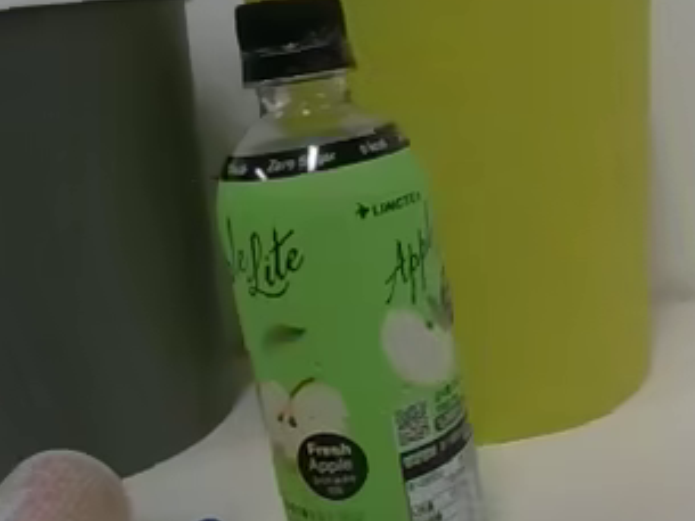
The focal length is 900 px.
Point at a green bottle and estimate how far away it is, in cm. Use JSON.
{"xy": [340, 290], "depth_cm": 23.9}
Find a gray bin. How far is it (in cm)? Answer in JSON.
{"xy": [78, 265], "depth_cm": 41.0}
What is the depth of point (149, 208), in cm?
43.0
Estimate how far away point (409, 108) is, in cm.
36.8
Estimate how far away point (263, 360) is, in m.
0.25
